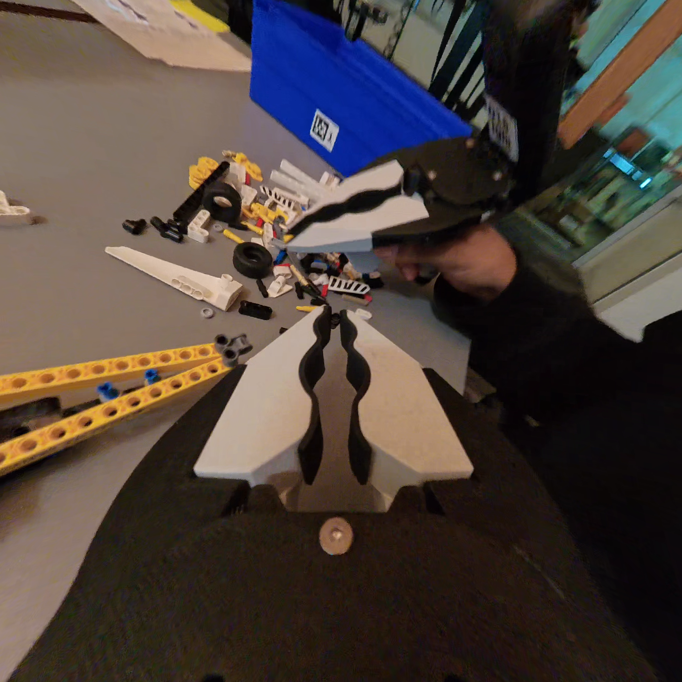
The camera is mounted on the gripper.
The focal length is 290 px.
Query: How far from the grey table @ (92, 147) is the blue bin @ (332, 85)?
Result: ~267mm.
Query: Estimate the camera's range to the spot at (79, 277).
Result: ~175mm.
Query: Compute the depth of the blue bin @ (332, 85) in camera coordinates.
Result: ~344mm.
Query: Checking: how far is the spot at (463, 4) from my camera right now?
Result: ~1083mm.
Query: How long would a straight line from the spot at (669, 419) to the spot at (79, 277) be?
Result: ~388mm.
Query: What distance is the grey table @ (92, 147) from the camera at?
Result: ~236mm.
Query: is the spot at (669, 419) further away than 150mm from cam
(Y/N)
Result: Y.
